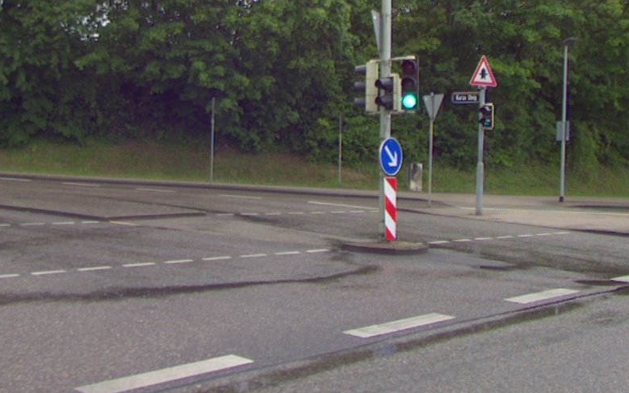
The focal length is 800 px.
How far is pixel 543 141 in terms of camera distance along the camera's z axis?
1648 inches

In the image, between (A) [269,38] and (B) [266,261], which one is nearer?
(B) [266,261]

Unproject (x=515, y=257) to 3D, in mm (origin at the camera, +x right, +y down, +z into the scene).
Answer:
(3066, 897, 13232)

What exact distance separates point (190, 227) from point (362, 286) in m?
6.29

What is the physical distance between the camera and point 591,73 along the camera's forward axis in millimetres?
40272

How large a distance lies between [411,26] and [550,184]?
32.4 ft

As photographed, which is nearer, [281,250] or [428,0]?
[281,250]

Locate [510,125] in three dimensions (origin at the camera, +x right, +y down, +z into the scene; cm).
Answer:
(942, -339, 4121)

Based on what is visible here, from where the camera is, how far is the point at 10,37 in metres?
31.4

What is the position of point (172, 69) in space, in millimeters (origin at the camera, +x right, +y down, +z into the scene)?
(-5856, -5013, 32170)

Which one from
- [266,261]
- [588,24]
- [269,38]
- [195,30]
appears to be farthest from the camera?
[588,24]

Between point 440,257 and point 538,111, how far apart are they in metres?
29.6

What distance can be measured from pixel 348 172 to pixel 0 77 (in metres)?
15.8

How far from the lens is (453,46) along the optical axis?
3816cm

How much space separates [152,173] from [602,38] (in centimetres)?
2292

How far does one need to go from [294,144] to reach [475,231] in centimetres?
2086

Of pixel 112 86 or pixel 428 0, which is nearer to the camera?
pixel 112 86

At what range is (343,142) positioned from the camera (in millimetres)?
37927

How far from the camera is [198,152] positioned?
3529cm

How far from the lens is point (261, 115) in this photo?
117 feet

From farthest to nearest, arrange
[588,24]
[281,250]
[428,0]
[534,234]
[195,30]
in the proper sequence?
[588,24]
[428,0]
[195,30]
[534,234]
[281,250]

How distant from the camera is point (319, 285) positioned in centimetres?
966

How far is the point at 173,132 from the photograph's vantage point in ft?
118
